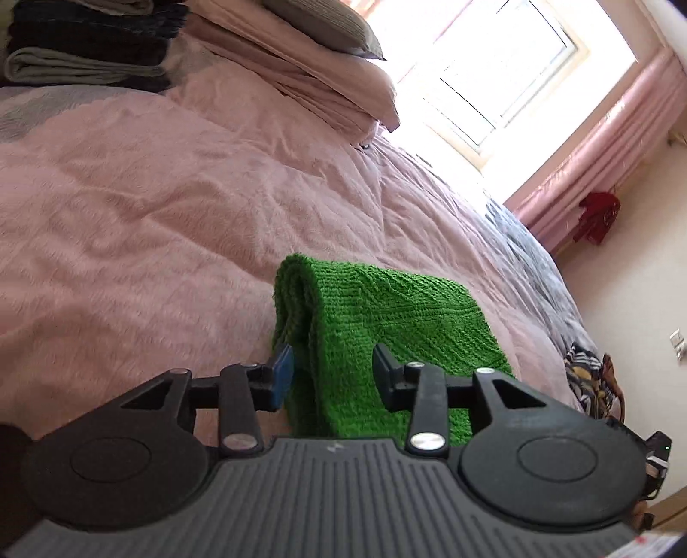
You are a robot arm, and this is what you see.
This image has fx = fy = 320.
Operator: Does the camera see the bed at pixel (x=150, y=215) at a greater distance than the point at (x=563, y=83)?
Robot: Nope
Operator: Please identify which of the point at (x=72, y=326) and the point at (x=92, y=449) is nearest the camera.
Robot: The point at (x=92, y=449) is closer.
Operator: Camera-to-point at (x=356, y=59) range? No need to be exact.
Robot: 28 inches from the camera.
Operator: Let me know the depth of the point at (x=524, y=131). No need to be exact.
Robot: 87 inches or so.
